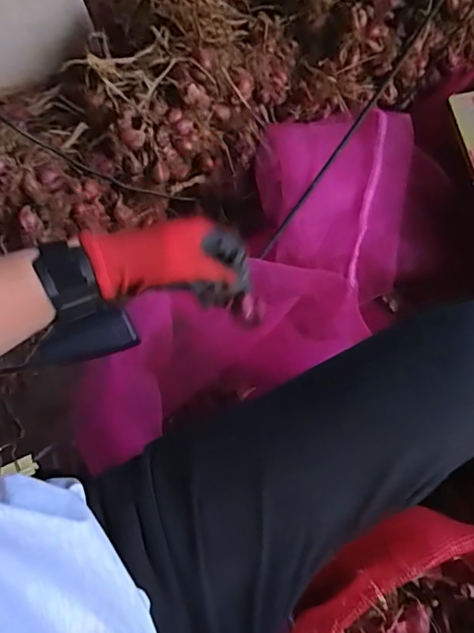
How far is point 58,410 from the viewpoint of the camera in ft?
3.071

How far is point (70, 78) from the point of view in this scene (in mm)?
1324

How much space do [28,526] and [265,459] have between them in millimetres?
157

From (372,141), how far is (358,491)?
2.228ft

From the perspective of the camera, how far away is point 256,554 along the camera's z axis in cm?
34.6

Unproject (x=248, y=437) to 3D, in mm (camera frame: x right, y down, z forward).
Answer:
(9, 92, 363)

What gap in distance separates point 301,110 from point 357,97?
0.108 metres

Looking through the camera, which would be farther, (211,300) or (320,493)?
(211,300)

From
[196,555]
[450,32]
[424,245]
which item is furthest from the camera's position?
[450,32]

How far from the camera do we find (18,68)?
1283mm

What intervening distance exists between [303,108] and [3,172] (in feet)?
1.890

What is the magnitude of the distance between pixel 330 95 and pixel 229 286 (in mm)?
667

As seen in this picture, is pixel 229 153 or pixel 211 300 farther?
pixel 229 153

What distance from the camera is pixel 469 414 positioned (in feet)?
1.064

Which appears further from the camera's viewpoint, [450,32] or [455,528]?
[450,32]

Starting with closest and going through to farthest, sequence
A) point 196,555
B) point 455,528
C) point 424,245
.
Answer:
point 196,555, point 455,528, point 424,245

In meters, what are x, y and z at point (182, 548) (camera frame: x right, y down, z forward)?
(-0.039, 0.168, 0.344)

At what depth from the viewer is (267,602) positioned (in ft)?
1.226

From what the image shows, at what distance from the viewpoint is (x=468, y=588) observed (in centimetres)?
45.2

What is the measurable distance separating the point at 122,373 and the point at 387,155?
573 millimetres

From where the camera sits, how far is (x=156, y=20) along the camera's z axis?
980 mm

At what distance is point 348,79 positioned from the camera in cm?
94.8

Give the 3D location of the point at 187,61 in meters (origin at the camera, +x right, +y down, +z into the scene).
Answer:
(-0.081, -0.443, 0.917)
